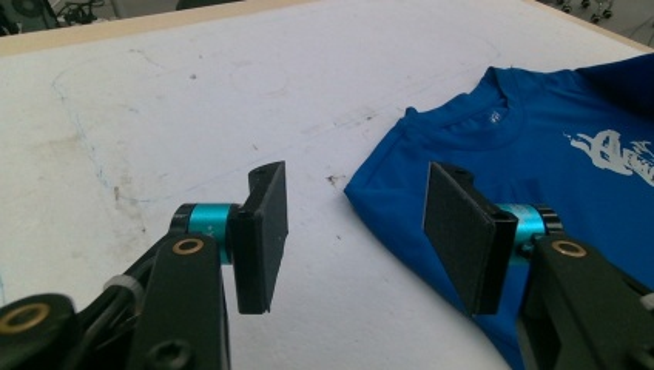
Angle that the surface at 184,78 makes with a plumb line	90 degrees
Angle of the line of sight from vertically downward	42 degrees
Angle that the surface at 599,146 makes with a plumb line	89 degrees
